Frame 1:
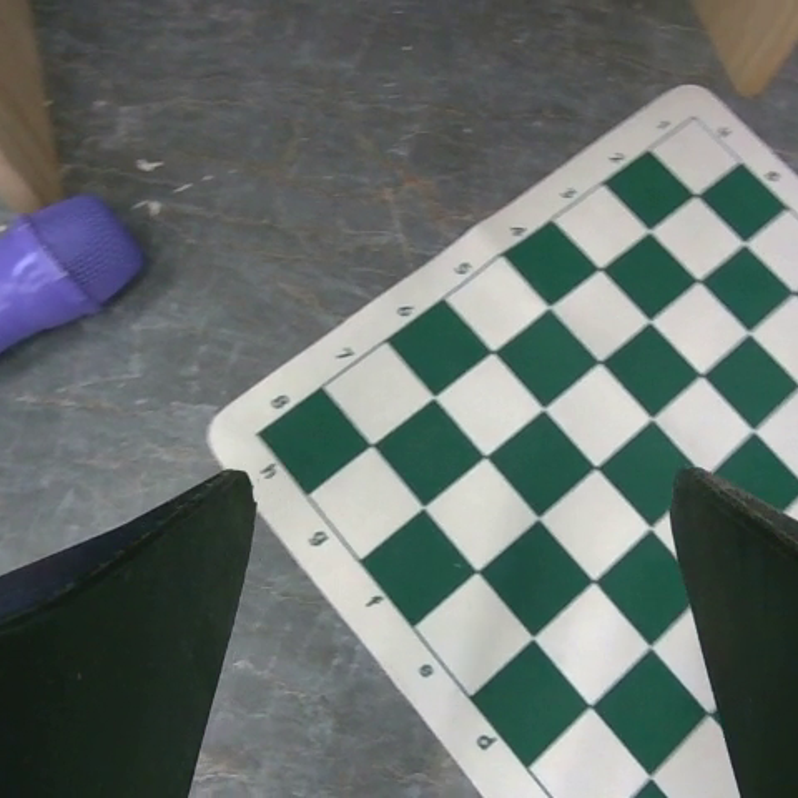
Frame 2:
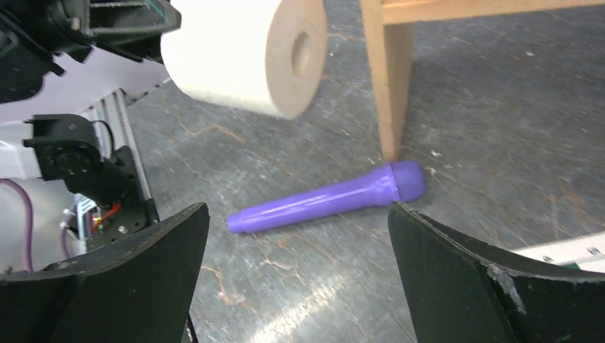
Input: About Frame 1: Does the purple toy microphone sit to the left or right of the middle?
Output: left
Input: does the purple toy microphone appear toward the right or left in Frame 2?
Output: right
